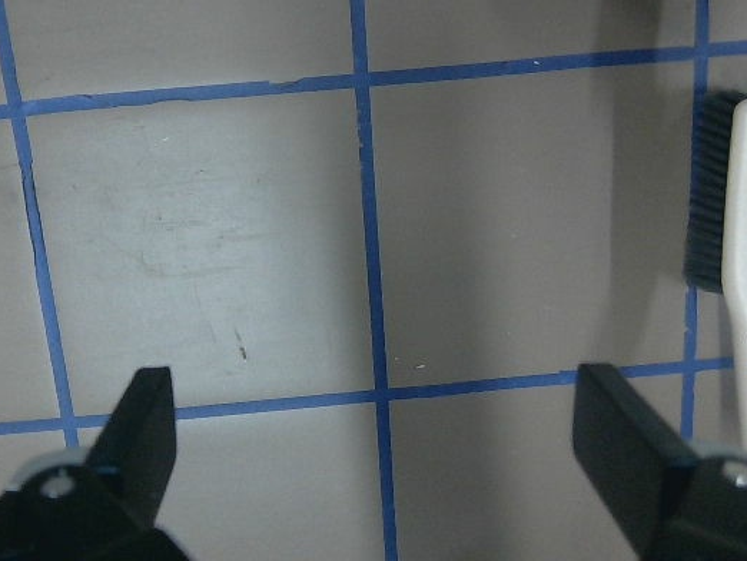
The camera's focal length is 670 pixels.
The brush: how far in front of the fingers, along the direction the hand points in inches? 11.4in
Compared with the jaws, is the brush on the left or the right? Right
